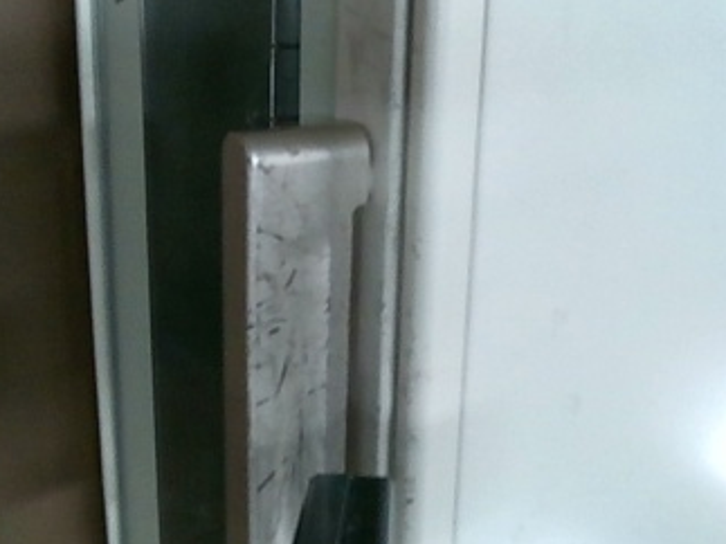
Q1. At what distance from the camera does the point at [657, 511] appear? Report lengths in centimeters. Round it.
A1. Around 24 cm.

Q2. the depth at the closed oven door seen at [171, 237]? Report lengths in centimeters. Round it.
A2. Around 26 cm.

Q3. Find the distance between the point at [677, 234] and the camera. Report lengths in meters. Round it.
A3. Around 0.21 m.

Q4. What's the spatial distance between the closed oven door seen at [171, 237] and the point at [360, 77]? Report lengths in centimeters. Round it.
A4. Around 11 cm.

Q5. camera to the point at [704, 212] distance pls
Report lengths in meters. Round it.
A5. Around 0.22 m.

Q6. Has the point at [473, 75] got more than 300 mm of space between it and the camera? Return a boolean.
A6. False

